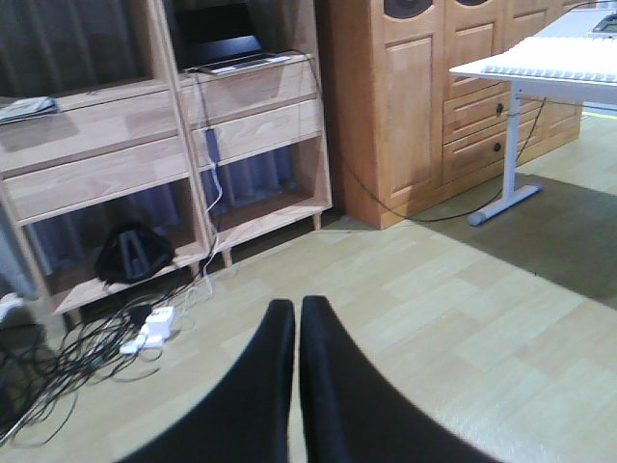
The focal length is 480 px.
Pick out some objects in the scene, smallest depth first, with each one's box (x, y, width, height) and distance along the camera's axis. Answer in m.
- stack of papers: [0, 96, 59, 28]; 1.398 m
- wooden shelf: [57, 79, 112, 32]; 1.494 m
- white keyboard: [482, 37, 135, 46]; 1.515 m
- wooden cabinet: [0, 0, 332, 313]; 1.545 m
- white power strip: [120, 306, 54, 49]; 1.603 m
- wooden shelf: [178, 51, 137, 37]; 1.629 m
- wooden shelf: [52, 243, 155, 71]; 1.710 m
- black backpack: [94, 223, 81, 62]; 1.731 m
- white adjustable desk: [450, 9, 167, 217]; 1.748 m
- black laptop: [175, 3, 114, 71]; 1.824 m
- wooden cabinet: [316, 0, 264, 228]; 2.008 m
- wooden shelf: [215, 193, 116, 60]; 2.057 m

